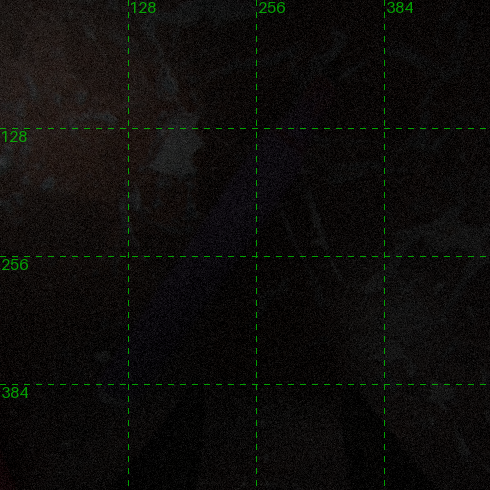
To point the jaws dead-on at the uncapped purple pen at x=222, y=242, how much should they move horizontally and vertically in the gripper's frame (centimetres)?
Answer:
Move 1.5 centimeters left and 5.0 centimeters up to align with the uncapped purple pen at x=222, y=242.
